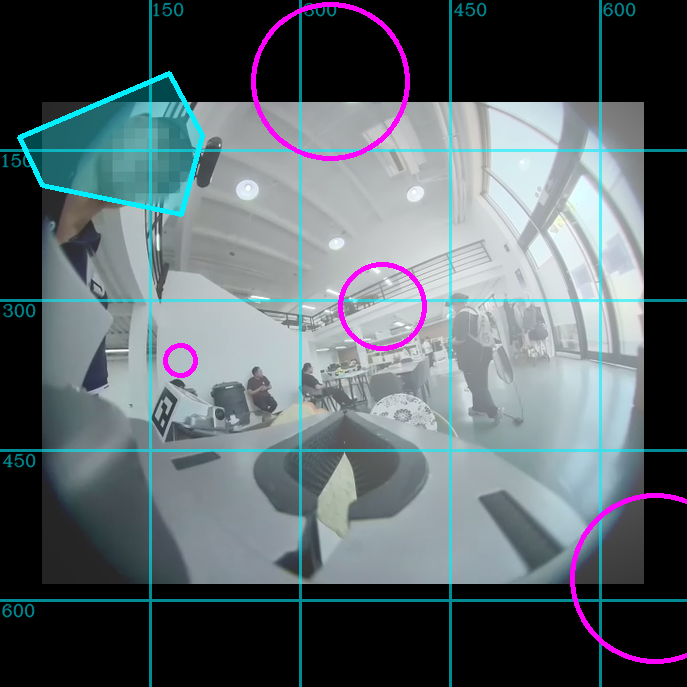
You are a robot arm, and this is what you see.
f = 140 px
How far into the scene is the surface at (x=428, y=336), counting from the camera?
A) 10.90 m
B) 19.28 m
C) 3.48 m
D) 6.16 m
D
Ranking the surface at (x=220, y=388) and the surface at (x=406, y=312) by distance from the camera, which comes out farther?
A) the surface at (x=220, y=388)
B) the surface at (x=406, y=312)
B
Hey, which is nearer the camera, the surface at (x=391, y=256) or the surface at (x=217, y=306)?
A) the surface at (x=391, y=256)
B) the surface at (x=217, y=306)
B
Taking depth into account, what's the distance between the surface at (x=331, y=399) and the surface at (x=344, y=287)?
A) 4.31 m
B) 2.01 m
A
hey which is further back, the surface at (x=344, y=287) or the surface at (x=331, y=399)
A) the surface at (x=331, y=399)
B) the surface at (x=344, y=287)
B
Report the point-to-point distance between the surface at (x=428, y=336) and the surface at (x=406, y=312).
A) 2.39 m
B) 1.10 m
A
